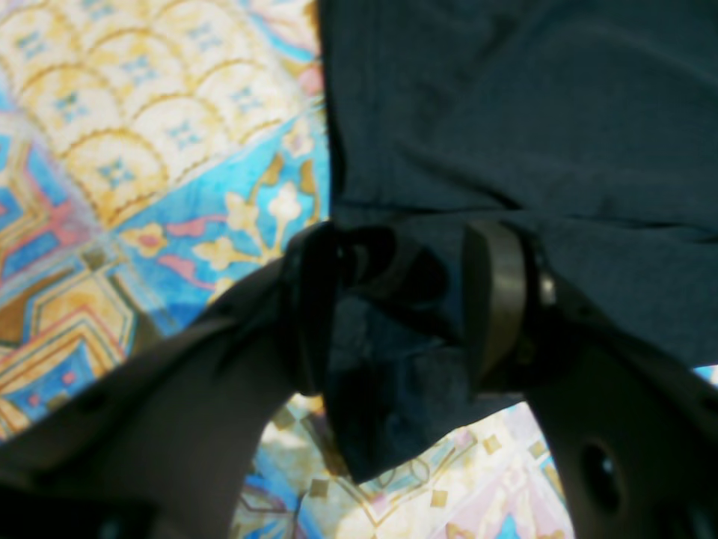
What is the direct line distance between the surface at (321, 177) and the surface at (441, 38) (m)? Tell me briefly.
It's about 0.084m.

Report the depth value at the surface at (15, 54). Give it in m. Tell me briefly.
Approximately 0.168m.

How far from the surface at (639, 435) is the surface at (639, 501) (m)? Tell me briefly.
About 0.011m apart.

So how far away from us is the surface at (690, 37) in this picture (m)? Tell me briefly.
Estimated at 0.196m.

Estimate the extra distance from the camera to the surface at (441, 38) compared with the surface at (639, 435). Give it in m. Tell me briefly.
0.124m behind.

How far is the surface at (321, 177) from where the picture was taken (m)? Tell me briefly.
It's about 0.175m away.

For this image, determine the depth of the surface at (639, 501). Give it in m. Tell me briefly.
Roughly 0.057m from the viewpoint.

